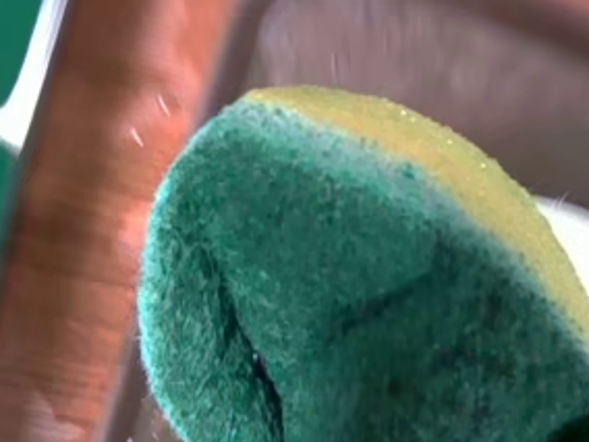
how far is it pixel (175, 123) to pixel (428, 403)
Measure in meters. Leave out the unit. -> 0.180
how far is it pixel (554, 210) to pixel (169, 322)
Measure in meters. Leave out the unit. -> 0.208
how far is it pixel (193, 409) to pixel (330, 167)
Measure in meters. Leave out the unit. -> 0.033
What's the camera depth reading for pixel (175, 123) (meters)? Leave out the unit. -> 0.238
